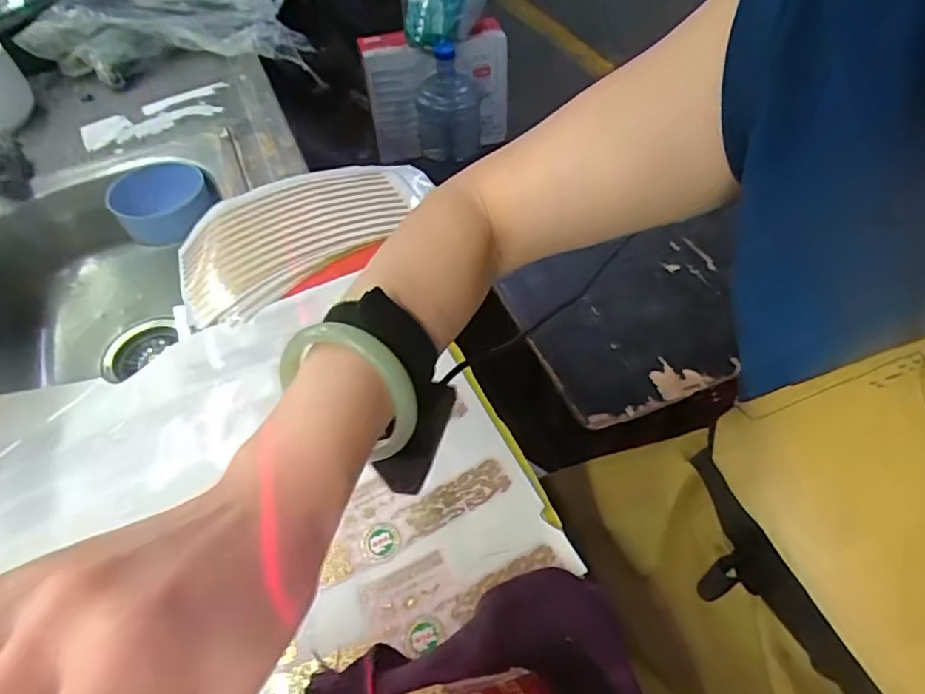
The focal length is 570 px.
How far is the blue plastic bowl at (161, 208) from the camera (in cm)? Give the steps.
Opposite edges: (105, 198), (218, 198)
Real size ≈ 13.6 cm
Size in pixels = 218 - 105 = 113 px
Depth = focal length · real size / size in pixels = 570 · 13.6 / 113 = 68.6 cm
